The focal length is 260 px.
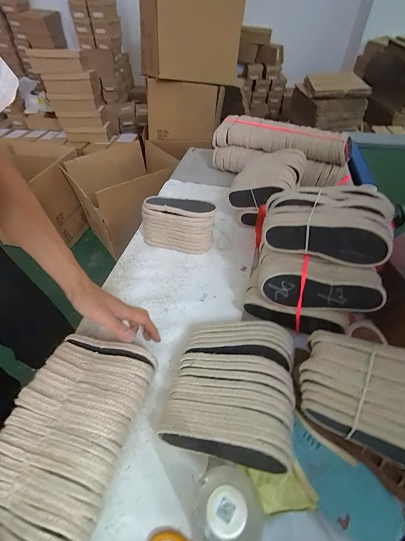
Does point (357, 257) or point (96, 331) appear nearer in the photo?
point (357, 257)

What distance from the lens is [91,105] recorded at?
146.4 centimetres

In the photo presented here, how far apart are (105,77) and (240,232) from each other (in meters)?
1.976

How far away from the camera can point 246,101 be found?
213.9cm

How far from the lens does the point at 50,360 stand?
404 millimetres

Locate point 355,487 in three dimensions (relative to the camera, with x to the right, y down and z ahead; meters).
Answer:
(0.178, 0.252, 0.307)

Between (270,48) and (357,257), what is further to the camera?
(270,48)

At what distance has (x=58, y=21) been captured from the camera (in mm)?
1977

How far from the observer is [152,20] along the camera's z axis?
1287 millimetres

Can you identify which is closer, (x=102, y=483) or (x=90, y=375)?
(x=102, y=483)

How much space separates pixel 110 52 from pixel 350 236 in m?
2.280

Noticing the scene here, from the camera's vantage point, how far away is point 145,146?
5.094ft

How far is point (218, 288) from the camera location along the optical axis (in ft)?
1.836

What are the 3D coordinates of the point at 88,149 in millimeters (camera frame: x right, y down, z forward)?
(-707, -748, 1641)

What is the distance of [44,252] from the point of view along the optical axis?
38.1 cm

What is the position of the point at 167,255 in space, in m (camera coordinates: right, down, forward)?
(-0.085, -0.036, 0.630)

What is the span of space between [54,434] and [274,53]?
2476 millimetres

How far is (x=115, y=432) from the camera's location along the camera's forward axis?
0.329 meters

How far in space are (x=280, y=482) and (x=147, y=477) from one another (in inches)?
6.83

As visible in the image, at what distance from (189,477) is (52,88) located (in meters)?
1.850

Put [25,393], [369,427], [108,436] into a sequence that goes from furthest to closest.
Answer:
[25,393]
[108,436]
[369,427]

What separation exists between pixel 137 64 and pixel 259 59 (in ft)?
3.168

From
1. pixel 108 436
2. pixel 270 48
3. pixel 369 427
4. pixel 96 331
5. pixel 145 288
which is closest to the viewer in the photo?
pixel 369 427
